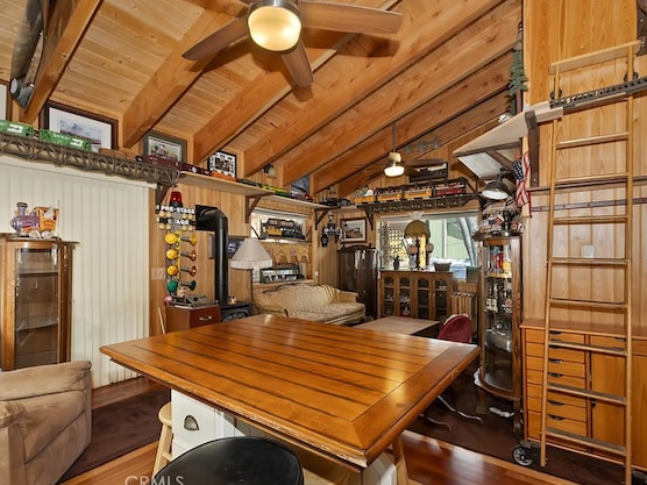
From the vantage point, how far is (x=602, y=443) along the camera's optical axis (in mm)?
2009

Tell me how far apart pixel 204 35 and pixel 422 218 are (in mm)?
4930

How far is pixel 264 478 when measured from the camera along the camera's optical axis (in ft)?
3.46

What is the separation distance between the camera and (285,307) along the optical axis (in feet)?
17.0

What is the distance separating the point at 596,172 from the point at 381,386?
96.5 inches

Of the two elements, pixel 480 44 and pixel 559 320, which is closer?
pixel 559 320

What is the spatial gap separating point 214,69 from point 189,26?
57cm

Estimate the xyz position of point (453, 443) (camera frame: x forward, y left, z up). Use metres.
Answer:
(2.41, -0.96, -1.50)

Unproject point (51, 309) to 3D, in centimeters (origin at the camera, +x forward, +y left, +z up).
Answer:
(289, 247, -62)

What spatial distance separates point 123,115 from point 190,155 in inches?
35.7

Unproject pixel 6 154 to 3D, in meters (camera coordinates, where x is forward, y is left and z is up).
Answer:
(2.74, 2.73, 0.76)

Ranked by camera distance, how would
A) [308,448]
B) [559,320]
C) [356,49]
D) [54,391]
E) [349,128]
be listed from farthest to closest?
[349,128] > [356,49] > [559,320] > [54,391] > [308,448]

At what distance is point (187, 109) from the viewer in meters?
3.99

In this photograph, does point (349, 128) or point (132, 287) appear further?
point (349, 128)

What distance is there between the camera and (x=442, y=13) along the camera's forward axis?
10.6 feet

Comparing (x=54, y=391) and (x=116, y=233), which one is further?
(x=116, y=233)

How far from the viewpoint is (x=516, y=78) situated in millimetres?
2594

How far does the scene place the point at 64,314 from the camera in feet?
9.56

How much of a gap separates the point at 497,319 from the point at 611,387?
3.43ft

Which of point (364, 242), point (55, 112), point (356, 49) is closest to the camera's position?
point (55, 112)

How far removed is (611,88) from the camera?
206cm

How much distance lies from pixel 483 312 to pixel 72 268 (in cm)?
404

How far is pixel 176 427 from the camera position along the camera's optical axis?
1644 millimetres
